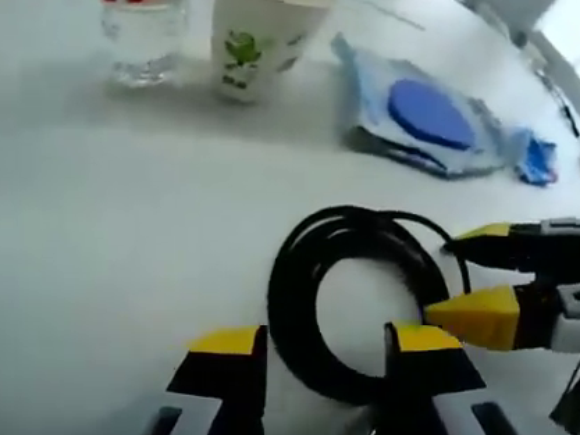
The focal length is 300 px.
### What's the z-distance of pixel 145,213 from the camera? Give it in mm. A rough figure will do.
about 134 millimetres

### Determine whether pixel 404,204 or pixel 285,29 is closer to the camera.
pixel 285,29

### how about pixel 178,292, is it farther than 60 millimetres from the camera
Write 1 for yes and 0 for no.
1

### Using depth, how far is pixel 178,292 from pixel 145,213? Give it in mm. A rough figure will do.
about 42 millimetres

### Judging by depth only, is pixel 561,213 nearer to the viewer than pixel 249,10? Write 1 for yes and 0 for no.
0

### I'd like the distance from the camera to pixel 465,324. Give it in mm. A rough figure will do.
about 111 millimetres

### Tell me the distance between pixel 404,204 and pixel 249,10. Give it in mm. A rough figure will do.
about 152 millimetres

